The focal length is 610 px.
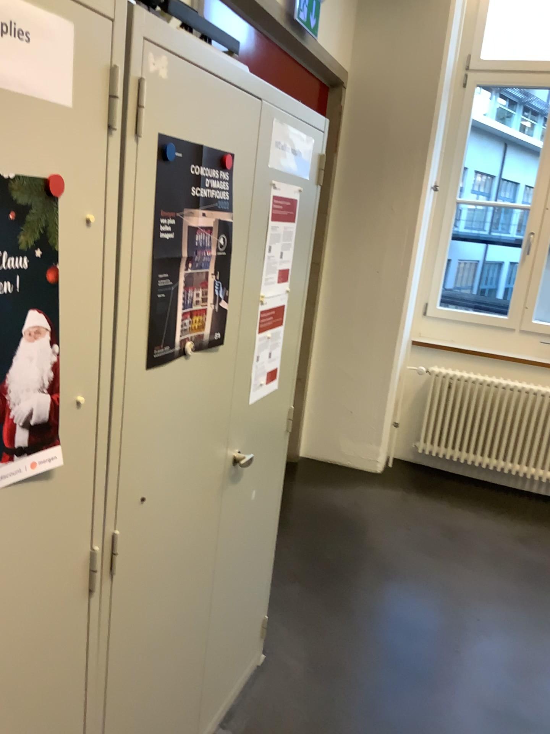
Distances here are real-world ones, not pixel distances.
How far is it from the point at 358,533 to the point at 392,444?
3.86 ft

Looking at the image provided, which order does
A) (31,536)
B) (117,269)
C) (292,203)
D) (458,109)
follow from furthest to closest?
(458,109) → (292,203) → (117,269) → (31,536)

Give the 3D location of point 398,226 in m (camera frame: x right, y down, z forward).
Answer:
(0.76, -0.81, 3.74)

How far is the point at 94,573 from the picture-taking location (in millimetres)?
1120

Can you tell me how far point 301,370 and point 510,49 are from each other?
243 centimetres

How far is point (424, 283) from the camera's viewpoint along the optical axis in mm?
4070

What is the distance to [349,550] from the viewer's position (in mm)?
3068

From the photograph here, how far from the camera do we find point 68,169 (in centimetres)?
86

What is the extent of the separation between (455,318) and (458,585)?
195 cm

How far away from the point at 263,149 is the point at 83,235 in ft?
2.34

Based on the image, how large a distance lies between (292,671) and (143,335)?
1637 millimetres

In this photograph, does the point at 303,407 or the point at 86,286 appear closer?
the point at 86,286

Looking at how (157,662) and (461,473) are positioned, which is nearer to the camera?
(157,662)

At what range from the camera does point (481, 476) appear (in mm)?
4051

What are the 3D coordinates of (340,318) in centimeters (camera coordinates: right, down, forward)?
(44, -27, 397)

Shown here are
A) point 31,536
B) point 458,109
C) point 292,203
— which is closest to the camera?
point 31,536

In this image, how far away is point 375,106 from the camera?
3635 millimetres

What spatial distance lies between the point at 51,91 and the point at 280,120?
84cm

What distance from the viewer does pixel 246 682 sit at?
2135mm

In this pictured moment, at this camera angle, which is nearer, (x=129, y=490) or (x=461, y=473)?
(x=129, y=490)

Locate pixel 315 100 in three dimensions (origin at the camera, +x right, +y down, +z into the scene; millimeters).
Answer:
(228, -1433, 3373)

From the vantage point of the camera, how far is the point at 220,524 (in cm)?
172

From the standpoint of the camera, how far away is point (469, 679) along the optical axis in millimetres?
2260
